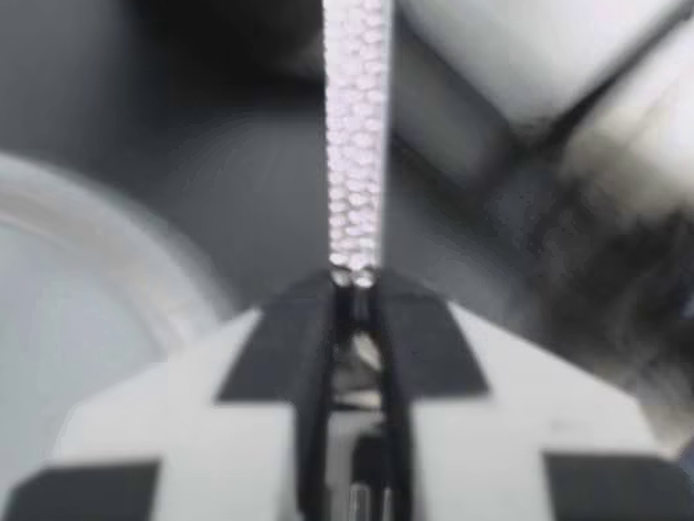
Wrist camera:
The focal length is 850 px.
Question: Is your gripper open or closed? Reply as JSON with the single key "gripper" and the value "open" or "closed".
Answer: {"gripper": "closed"}

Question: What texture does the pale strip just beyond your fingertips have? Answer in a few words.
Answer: Bumpy, with small bead-like bumps

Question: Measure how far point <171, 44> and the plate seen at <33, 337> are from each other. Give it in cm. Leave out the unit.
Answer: 23.6

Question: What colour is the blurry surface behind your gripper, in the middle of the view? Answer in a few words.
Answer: Dark grey

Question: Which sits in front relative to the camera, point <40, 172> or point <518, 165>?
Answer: point <40, 172>

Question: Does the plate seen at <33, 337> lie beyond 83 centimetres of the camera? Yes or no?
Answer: No.

